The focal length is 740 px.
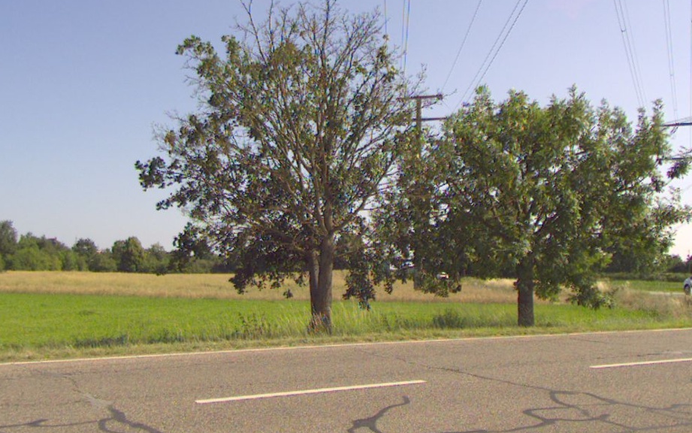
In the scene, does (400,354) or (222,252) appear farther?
(222,252)

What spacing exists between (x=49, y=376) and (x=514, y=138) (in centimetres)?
1320

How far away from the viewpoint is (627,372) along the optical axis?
9728 millimetres

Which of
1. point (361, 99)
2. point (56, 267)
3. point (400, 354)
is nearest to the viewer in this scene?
point (400, 354)

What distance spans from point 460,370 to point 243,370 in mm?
2749

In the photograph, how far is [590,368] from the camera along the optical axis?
385 inches

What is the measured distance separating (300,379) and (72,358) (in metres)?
3.13

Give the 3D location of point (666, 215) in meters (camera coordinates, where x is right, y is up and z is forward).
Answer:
(7.94, 0.00, 19.52)

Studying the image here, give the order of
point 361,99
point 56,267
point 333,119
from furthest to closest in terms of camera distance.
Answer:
point 56,267, point 333,119, point 361,99

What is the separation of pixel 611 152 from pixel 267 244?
8436 mm

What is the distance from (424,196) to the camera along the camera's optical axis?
62.4ft

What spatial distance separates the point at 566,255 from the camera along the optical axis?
1822 cm

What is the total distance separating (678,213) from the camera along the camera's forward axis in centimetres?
1972

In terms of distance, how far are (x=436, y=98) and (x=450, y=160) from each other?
422cm

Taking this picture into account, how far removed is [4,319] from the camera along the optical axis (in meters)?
23.0

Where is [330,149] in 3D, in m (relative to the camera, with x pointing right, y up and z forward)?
(-0.35, 1.35, 15.73)

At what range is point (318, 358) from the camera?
390 inches

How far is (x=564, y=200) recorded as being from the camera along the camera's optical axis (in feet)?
57.8

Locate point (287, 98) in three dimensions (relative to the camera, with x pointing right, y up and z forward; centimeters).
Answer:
(-124, 234, 1543)

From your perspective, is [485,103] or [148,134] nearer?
[148,134]

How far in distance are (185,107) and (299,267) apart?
4.40 meters

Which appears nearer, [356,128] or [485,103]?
[356,128]

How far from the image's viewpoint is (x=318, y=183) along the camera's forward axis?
14850mm
